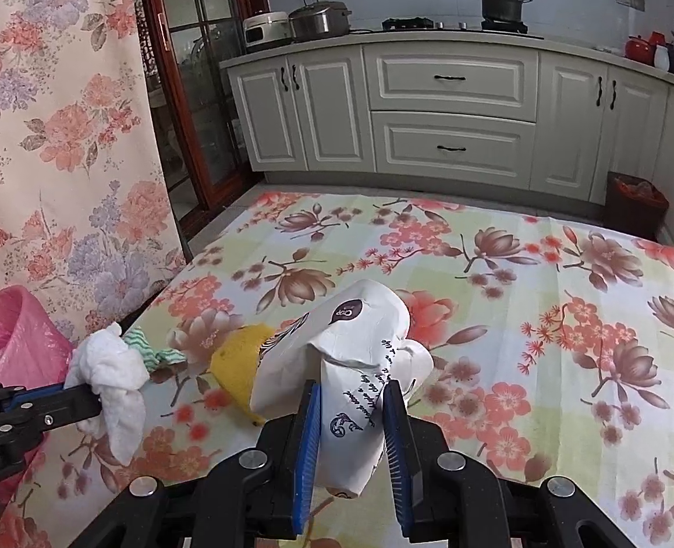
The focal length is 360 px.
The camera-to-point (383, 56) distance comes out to 52.2 in.
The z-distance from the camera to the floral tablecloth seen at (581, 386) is 7.6 in.
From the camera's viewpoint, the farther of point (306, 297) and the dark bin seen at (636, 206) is the dark bin seen at (636, 206).
